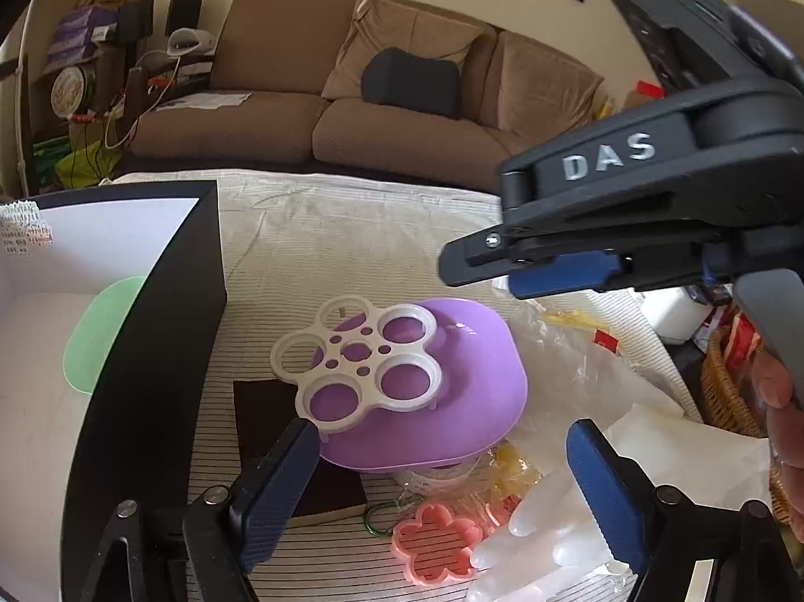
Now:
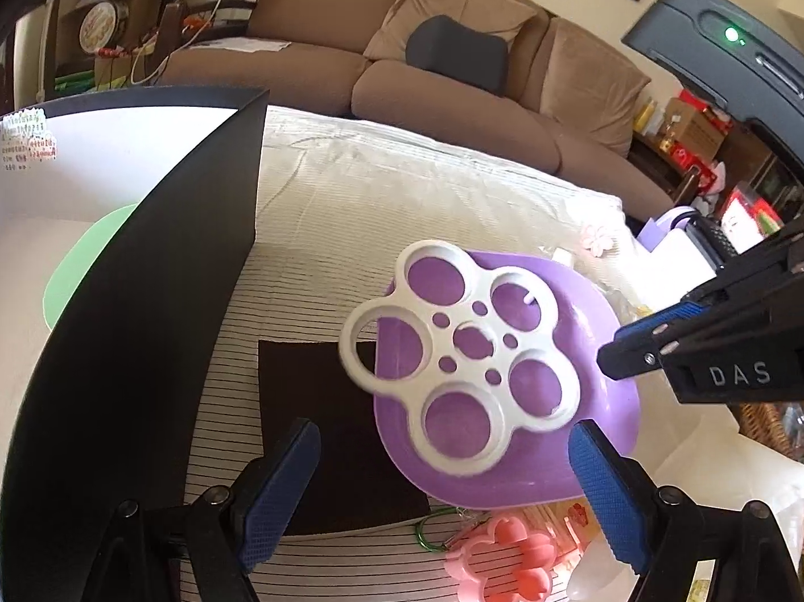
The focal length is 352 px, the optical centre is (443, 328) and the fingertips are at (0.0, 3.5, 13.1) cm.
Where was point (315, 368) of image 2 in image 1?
[280, 398]
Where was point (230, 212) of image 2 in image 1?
[205, 282]
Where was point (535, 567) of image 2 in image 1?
[465, 546]
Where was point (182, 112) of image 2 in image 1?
[155, 203]
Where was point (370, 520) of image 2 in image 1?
[319, 509]
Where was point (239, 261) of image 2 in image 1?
[216, 319]
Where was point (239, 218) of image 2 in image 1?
[212, 286]
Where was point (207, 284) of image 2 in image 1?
[191, 342]
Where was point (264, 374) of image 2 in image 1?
[239, 406]
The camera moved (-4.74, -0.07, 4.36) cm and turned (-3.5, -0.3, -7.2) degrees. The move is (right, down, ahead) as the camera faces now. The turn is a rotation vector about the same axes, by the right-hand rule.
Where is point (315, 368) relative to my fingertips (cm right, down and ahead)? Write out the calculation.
In image 1: (280, 398)
Lens distortion: too large to triangulate
Depth by eye ≈ 16.6 cm
Right of the camera ≈ -6.4 cm
Down from the camera ≈ 2.0 cm
Offset = (right, down, depth) - fingertips = (-6.4, 2.0, 16.6) - (0.0, 3.5, 13.1) = (-6.4, -1.5, 3.5) cm
If I closed now, would that point be between the fingertips? no
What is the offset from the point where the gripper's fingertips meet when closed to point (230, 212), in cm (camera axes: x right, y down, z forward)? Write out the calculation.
In image 1: (205, 282)
Lens distortion: too large to triangulate
Depth by eye ≈ 15.9 cm
Right of the camera ≈ -11.6 cm
Down from the camera ≈ -6.3 cm
Offset = (right, down, depth) - fingertips = (-11.6, -6.3, 15.9) - (0.0, 3.5, 13.1) = (-11.6, -9.8, 2.8) cm
If I closed now, would that point be between the fingertips? no
